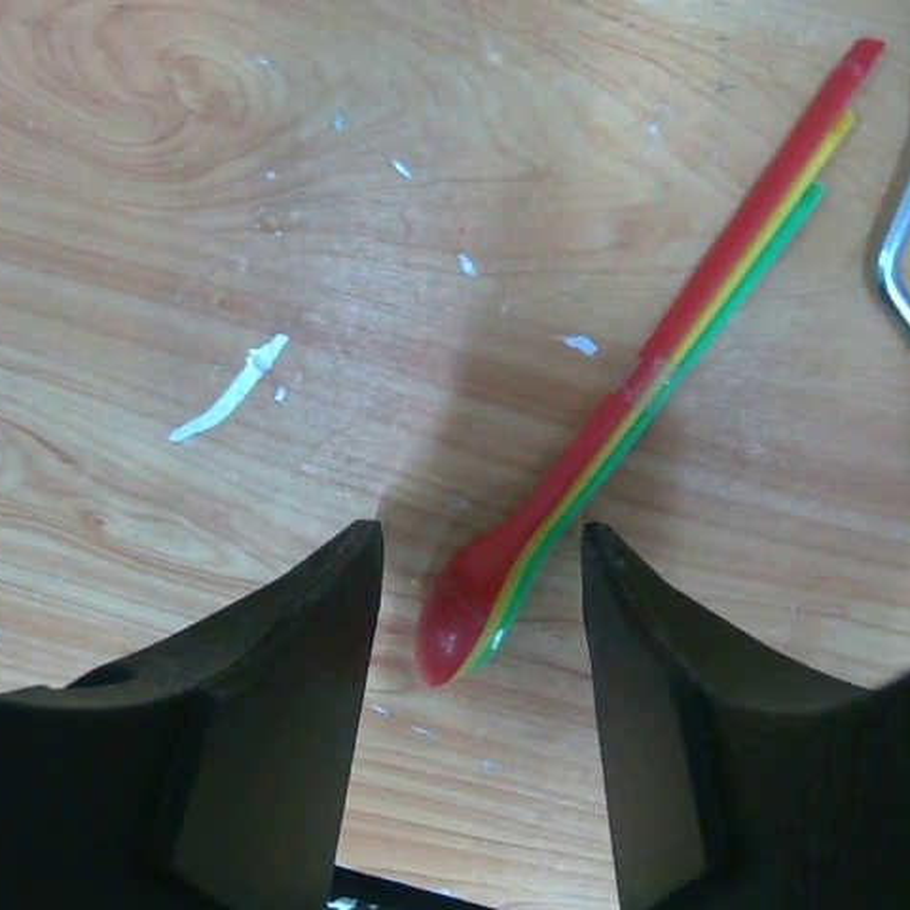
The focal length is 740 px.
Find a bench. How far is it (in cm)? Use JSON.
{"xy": [196, 228], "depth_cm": 14.2}
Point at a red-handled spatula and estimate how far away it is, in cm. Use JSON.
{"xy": [664, 363], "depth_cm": 14.0}
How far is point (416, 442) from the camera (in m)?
0.149
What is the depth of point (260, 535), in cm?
15.7
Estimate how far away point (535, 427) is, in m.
0.146
